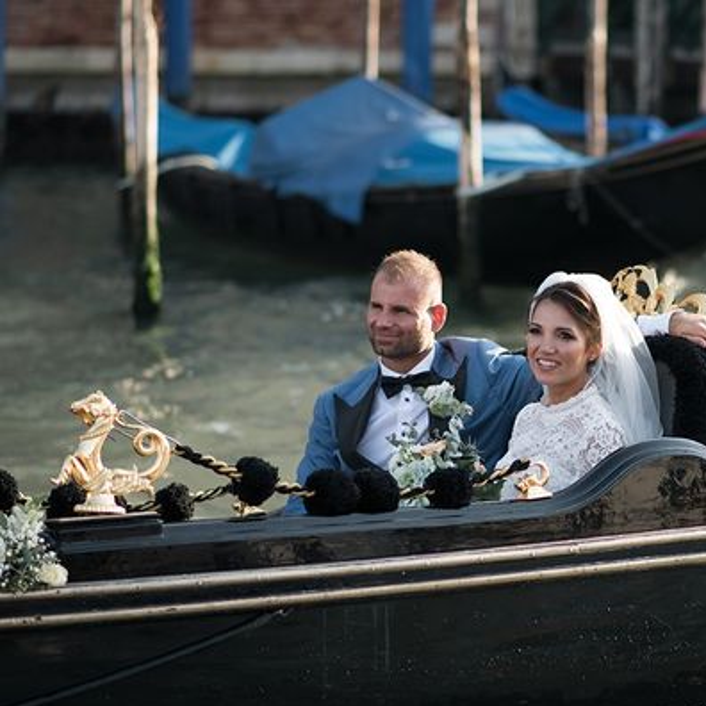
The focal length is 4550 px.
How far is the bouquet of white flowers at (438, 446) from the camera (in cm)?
743.0
